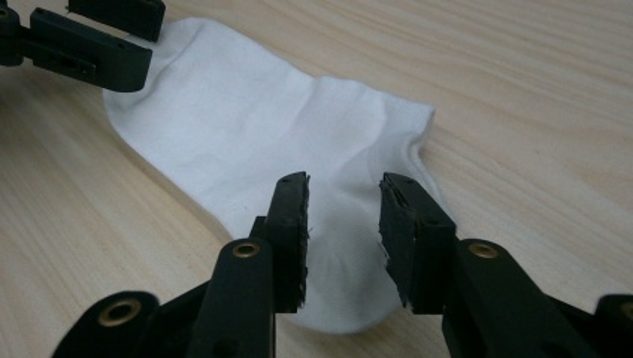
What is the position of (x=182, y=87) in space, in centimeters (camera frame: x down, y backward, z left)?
(-4.6, -16.4, 6.7)

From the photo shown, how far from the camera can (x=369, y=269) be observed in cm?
9.7

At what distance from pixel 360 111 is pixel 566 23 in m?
0.122

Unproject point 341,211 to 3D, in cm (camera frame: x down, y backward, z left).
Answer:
(1.1, -10.8, -0.8)

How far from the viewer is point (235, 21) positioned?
0.634 feet

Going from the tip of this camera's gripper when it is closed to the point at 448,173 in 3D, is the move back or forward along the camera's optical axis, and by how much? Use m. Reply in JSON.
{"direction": "forward", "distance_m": 0.020}

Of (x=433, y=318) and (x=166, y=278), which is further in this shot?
(x=166, y=278)

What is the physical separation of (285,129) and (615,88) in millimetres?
144

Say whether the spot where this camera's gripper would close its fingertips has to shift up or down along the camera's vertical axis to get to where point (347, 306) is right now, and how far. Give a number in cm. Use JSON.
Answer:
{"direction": "down", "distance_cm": 3.1}

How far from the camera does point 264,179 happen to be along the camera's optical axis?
0.415ft

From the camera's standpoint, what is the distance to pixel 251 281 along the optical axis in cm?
6.0

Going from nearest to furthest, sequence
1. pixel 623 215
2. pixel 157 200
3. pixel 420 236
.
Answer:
1. pixel 420 236
2. pixel 623 215
3. pixel 157 200

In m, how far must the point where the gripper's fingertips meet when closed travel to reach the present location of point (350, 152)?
0.019

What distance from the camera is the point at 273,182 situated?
0.124 m

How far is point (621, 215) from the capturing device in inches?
4.57

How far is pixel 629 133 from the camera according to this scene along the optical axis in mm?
130

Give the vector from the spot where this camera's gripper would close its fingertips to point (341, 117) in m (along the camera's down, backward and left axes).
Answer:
(-0.032, -0.020, -0.001)

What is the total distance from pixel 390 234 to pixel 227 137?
92 mm

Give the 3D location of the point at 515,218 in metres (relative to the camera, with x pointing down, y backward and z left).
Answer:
(0.015, -0.120, -0.075)

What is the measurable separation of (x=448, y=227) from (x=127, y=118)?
158mm

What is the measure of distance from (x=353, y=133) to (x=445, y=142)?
43 millimetres

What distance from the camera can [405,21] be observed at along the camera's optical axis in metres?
0.174

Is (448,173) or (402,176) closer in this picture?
(402,176)

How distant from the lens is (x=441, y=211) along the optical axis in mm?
75

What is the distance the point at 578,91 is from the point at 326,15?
0.130 metres

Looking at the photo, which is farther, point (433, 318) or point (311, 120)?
point (311, 120)

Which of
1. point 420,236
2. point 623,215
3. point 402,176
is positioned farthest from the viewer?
point 623,215
